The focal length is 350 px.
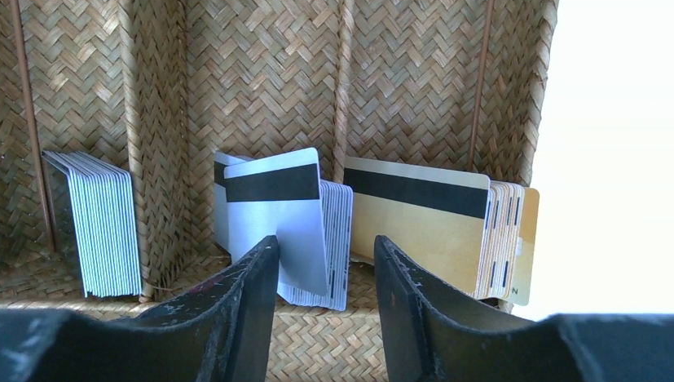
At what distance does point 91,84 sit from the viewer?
0.19 meters

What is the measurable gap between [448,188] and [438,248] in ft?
0.09

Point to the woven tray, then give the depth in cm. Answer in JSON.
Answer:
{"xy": [260, 59], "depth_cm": 19.1}

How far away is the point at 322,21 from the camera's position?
189 millimetres

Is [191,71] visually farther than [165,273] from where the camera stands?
Yes

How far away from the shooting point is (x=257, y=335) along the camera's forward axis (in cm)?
9.9

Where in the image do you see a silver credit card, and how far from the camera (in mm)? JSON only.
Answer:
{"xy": [271, 206], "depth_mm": 150}

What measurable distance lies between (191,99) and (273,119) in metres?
0.05

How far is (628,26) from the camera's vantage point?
0.20 meters

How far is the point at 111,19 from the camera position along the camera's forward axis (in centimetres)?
18.4

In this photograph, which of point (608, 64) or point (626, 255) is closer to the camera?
point (608, 64)

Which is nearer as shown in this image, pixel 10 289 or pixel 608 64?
pixel 10 289

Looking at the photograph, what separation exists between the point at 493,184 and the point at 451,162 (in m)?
0.06

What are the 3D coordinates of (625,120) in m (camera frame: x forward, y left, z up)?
(0.212, -0.175, 0.043)

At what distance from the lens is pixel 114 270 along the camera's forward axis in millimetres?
151

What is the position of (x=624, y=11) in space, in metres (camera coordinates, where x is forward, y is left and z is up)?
(0.199, -0.163, 0.102)

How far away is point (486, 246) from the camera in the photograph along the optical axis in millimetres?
152

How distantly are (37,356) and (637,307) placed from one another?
320 mm

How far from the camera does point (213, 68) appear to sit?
7.54 inches
